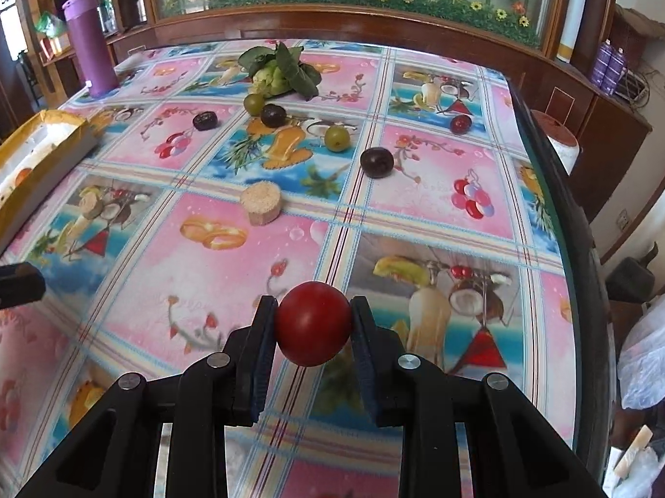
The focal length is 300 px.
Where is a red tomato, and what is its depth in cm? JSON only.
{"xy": [313, 320], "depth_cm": 10.4}
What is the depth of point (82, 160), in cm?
28.0
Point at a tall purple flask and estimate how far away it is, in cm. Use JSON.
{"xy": [92, 66], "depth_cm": 37.8}
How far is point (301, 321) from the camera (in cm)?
10.4
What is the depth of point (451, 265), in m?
0.185
